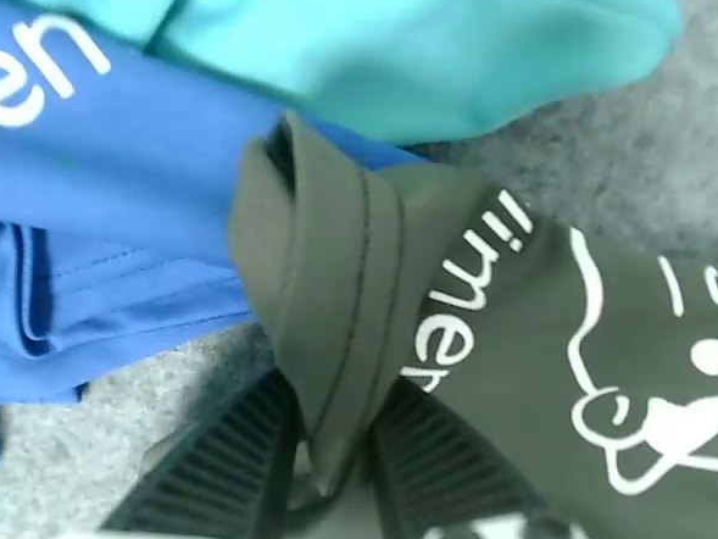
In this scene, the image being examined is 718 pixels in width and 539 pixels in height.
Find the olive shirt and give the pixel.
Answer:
[327, 301]

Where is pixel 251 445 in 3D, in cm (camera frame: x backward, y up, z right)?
(-9.8, -3.1, -1.9)

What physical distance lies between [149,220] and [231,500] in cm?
6.1

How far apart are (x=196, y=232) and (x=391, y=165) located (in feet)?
0.15

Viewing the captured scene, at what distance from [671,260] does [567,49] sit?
76 millimetres

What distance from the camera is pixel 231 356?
16.9 cm

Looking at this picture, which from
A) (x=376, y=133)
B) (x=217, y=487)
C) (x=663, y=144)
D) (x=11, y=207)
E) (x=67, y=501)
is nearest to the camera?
(x=217, y=487)

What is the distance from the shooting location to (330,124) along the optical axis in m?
0.13

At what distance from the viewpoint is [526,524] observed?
7.6 centimetres

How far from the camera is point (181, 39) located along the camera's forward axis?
11.8cm

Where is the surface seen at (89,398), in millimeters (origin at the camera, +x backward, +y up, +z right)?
(-170, -40, -83)

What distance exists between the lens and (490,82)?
12.3 centimetres

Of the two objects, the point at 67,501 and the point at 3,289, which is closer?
the point at 3,289

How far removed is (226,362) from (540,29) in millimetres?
123

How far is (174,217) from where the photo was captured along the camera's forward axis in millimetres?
118

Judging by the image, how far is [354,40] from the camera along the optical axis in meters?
0.12

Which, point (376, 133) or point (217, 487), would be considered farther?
point (376, 133)

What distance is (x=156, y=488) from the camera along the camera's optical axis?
0.09m
